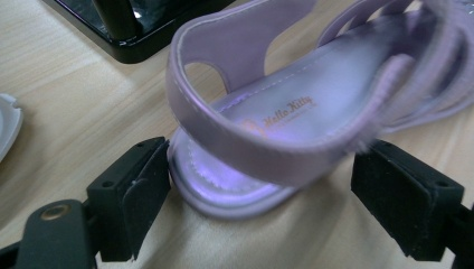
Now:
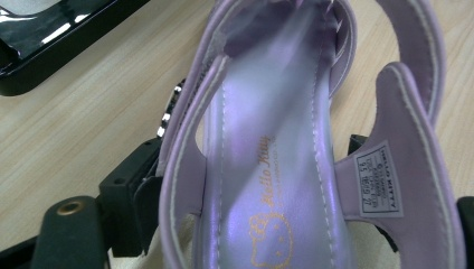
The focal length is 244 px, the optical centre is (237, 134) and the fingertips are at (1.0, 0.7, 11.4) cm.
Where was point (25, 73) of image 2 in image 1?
[144, 44]
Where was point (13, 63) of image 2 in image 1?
[137, 36]
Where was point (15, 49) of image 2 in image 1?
[142, 25]
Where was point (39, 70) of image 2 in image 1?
[154, 44]
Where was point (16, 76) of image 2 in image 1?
[137, 47]
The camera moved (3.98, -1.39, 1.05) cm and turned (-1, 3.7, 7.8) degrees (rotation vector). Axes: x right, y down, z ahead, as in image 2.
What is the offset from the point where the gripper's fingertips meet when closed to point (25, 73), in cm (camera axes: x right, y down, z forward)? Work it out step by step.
Match in image 1: (144, 44)
Lens distortion: small
Corrected for the turn = (144, 44) rotated by (1, -3.7, -7.8) degrees = (113, 52)
Shift in x = 113 - 25 = 88 px
Pixels from centre = 113 - 237 = -124 px
Depth = (focal length * move right - pixels from centre * move ahead) / shift = (244 * 3.98 - (-124) * 1.05) / 88 = (971.12 - (-130.2)) / 88 = 1101.32 / 88 = 12.5 cm
Right of the camera ~ -11.0 cm
Down from the camera ~ -3.2 cm
Offset = (right, down, depth) - fingertips = (-11.0, -3.2, 12.5) - (1.0, 0.7, 11.4) = (-12.0, -3.9, 1.1) cm
Between the fingers? no
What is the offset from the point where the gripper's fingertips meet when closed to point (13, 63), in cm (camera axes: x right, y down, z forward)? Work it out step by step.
Match in image 1: (137, 36)
Lens distortion: small
Corrected for the turn = (137, 36) rotated by (1, -3.7, -7.8) degrees = (104, 44)
Shift in x = 104 - 13 = 91 px
Pixels from centre = 104 - 237 = -133 px
Depth = (focal length * move right - pixels from centre * move ahead) / shift = (244 * 3.98 - (-133) * 1.05) / 91 = (971.12 - (-139.65)) / 91 = 1110.77 / 91 = 12.2 cm
Right of the camera = (x - centre x) * depth / focal length = (13 - 237) * 12.2 / 244 = -11.2 cm
Down from the camera = (y - centre y) * depth / focal length = (63 - 134) * 12.2 / 244 = -3.5 cm
Offset = (right, down, depth) - fingertips = (-11.2, -3.5, 12.2) - (1.0, 0.7, 11.4) = (-12.2, -4.2, 0.8) cm
Between the fingers? no
